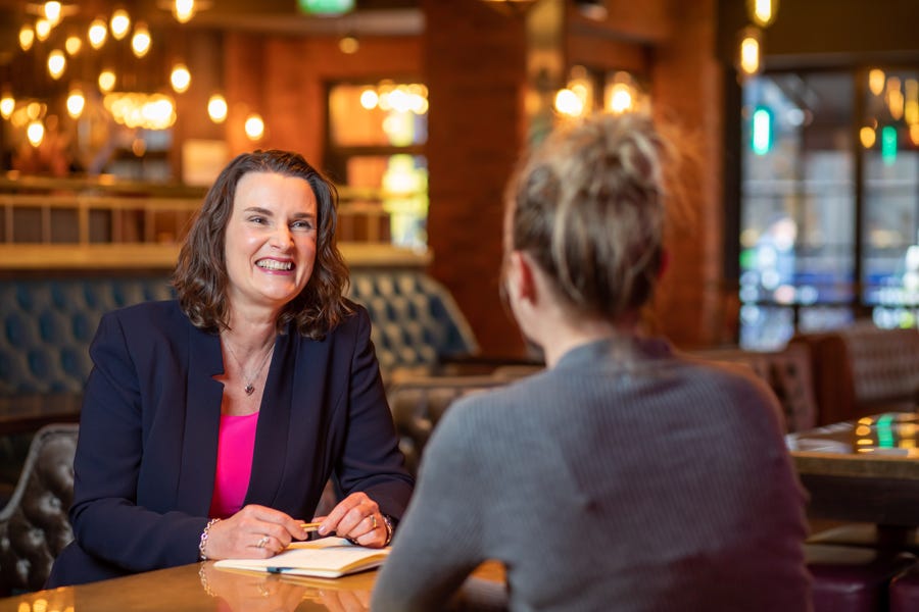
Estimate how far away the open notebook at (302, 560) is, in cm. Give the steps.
Edge pixels: (215, 562), (383, 561)
True size ≈ 24.3 cm
Size in the image = sqrt((383 - 215)^2 + (562 - 561)^2) = 168 px
Focal length ≈ 1300 px
Distance = focal length * true size / size in the image = 1300 * 24.3 / 168 = 188.0 cm
